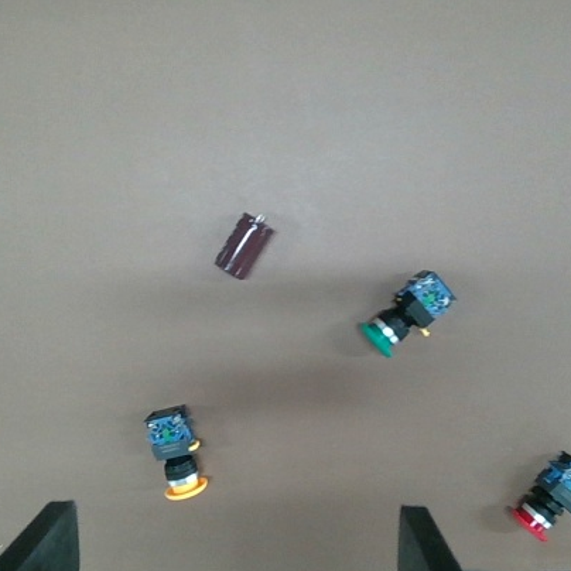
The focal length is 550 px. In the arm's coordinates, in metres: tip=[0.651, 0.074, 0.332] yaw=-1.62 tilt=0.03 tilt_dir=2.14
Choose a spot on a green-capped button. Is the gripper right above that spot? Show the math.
Green-capped button: pixel (403, 315)
Where the gripper would land: (272, 334)
Error right in the picture ≈ 0.112 m
Error up in the picture ≈ 0.020 m
Picture right, in the arm's axes = (cos(yaw), sin(yaw)) = (cos(-1.62), sin(-1.62)) = (-0.049, -0.999)
Picture up, in the arm's axes = (-sin(yaw), cos(yaw)) = (0.999, -0.049)
Move = error right × picture right + error up × picture up = 0.112 × (-0.049, -0.999) + 0.020 × (0.999, -0.049) = (0.014, -0.113) m
Target = tip + move = (0.651, 0.074) + (0.014, -0.113) = (0.665, -0.039) m
Distance to move = √(0.014² + (-0.113)²) = 0.114 m
Lined up (within 0.02 m)? 0.114 ≥ 0.02, so no
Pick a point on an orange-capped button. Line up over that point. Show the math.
Orange-capped button: pixel (177, 455)
Where the gripper would land: (272, 334)
Error right in the picture ≈ -0.085 m
Error up in the picture ≈ -0.104 m
Picture right, in the arm's axes = (cos(yaw), sin(yaw)) = (cos(-1.62), sin(-1.62)) = (-0.049, -0.999)
Picture up, in the arm's axes = (-sin(yaw), cos(yaw)) = (0.999, -0.049)
Move = error right × picture right + error up × picture up = -0.085 × (-0.049, -0.999) + (-0.104) × (0.999, -0.049) = (-0.100, 0.090) m
Target = tip + move = (0.651, 0.074) + (-0.100, 0.090) = (0.551, 0.164) m
Distance to move = √((-0.100)² + 0.090²) = 0.135 m
Lined up to begin with (within 0.02 m)? 0.135 ≥ 0.02, so no
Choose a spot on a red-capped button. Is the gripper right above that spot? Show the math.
Red-capped button: pixel (557, 493)
Where the gripper would land: (272, 334)
Error right in the picture ≈ 0.254 m
Error up in the picture ≈ -0.143 m
Picture right, in the arm's axes = (cos(yaw), sin(yaw)) = (cos(-1.62), sin(-1.62)) = (-0.049, -0.999)
Picture up, in the arm's axes = (-sin(yaw), cos(yaw)) = (0.999, -0.049)
Move = error right × picture right + error up × picture up = 0.254 × (-0.049, -0.999) + (-0.143) × (0.999, -0.049) = (-0.155, -0.247) m
Target = tip + move = (0.651, 0.074) + (-0.155, -0.247) = (0.496, -0.173) m
Distance to move = √((-0.155)² + (-0.247)²) = 0.292 m
Lined up (within 0.02 m)? 0.292 ≥ 0.02, so no
